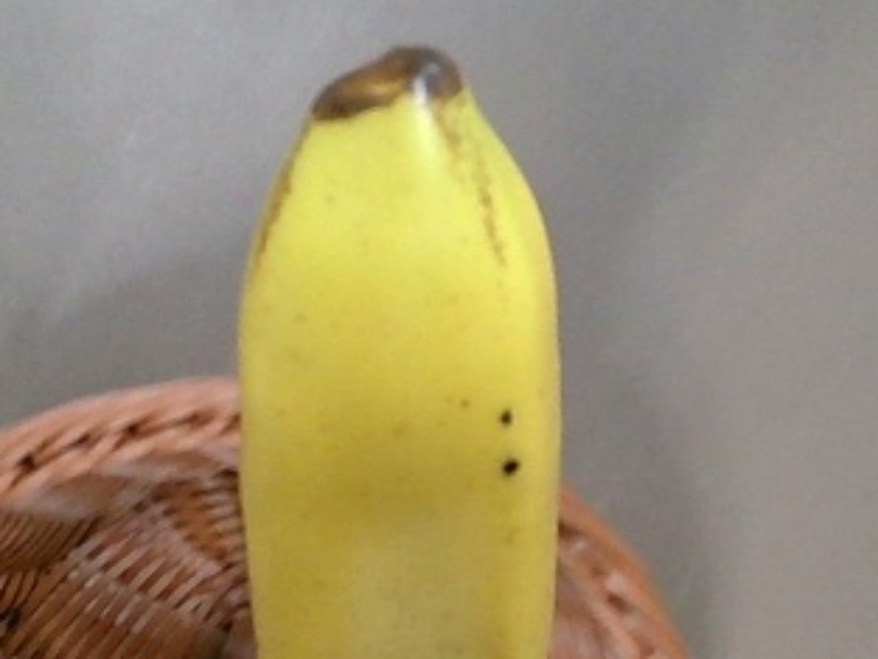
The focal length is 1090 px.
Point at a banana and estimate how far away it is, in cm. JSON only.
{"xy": [399, 301], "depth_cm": 10.6}
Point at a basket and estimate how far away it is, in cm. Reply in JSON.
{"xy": [74, 531], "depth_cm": 28.9}
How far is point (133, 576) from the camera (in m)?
0.299
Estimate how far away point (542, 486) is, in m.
0.118
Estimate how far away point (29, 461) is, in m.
0.241
